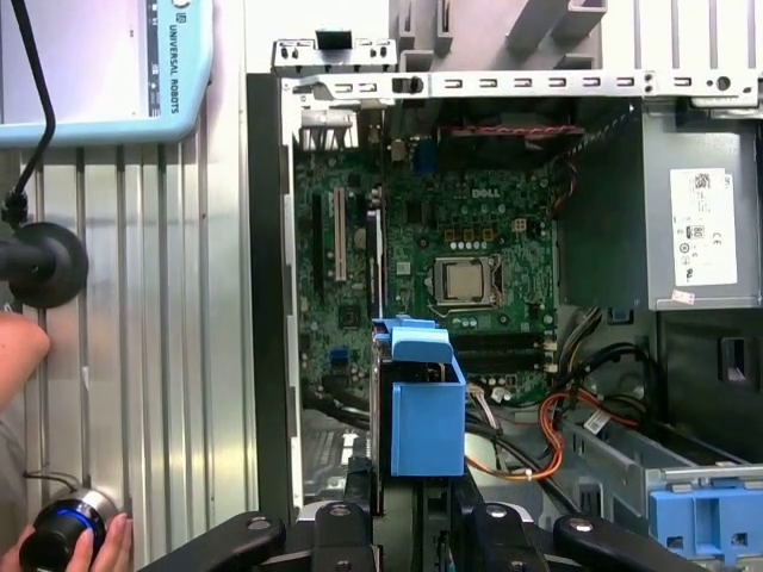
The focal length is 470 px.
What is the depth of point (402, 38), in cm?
43.6
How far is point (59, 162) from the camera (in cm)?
45.4
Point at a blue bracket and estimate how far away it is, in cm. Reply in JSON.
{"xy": [427, 408], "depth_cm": 12.5}
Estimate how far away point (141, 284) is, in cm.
45.6
